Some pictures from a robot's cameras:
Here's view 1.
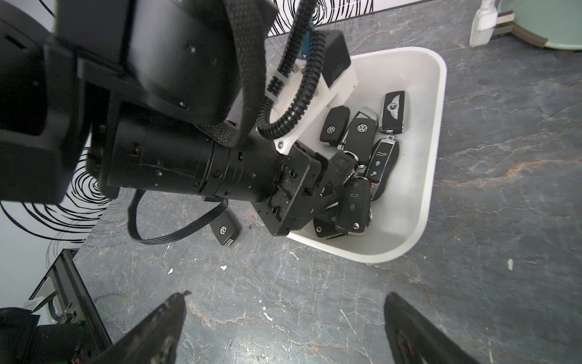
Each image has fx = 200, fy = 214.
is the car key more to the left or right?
right
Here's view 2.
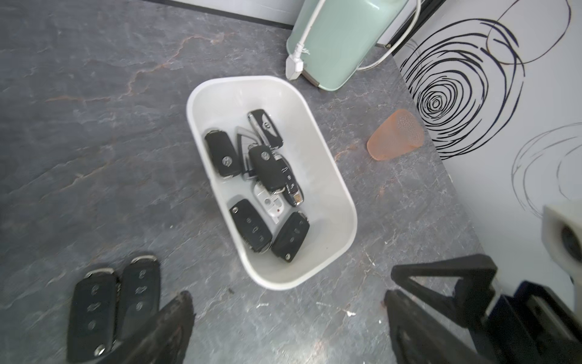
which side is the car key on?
left
